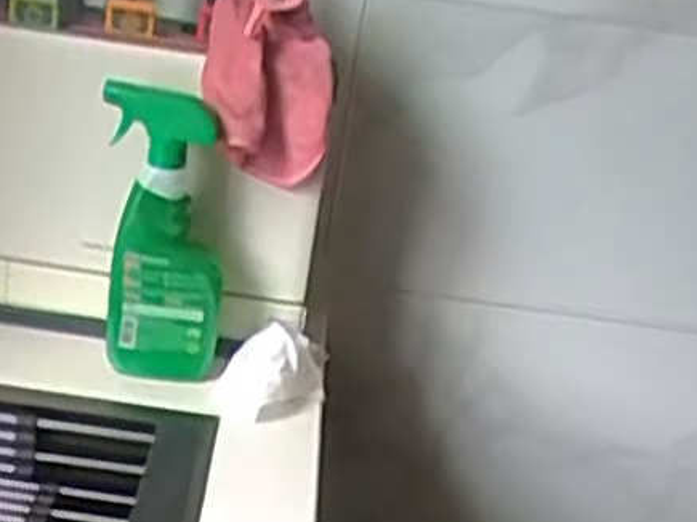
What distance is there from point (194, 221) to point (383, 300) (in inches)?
10.21

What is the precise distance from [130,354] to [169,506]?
0.15 m

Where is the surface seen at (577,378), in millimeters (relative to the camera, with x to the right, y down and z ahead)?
(240, 124, 1276)

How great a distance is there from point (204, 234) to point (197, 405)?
148 millimetres

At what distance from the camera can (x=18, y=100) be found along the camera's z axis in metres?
1.00

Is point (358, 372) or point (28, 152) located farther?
point (358, 372)

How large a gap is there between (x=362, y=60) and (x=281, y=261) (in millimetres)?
237

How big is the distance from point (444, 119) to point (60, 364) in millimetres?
457

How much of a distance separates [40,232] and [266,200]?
0.666 feet

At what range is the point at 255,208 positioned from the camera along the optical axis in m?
1.03

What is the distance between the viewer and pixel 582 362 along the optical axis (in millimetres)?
1263

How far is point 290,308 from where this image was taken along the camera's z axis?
1.08 meters

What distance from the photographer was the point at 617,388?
1277 millimetres

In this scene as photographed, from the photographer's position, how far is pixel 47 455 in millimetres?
974

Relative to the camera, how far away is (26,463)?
3.190ft

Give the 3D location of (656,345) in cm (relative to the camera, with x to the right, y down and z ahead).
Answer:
(31.3, 8.6, 124.7)

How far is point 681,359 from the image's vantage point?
125.5 cm

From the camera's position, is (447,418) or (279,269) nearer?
(279,269)

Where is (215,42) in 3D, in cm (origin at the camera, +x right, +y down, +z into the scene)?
(-11.0, -18.1, 98.7)

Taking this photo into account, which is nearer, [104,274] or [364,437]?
[104,274]

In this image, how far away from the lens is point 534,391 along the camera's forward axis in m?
1.30
